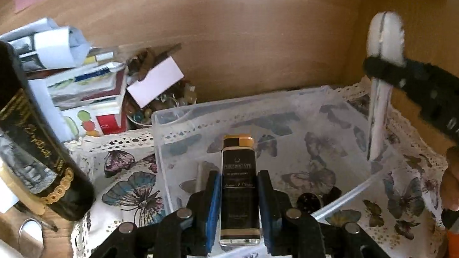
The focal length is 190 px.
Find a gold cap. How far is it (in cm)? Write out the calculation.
Location: (245, 140)
Edges: (223, 140), (254, 141)
Size in pixels = √((254 - 223)² + (141 - 140)²) = 31 px
Real size ≈ 2.2 cm
Depth = focal length · real size / size in pixels = 190 · 2.2 / 31 = 13.5 cm
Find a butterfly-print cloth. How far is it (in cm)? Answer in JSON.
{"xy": [129, 195], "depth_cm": 18.2}
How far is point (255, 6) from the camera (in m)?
0.28
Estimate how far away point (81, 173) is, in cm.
17.2
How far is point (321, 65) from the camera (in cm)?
42.4
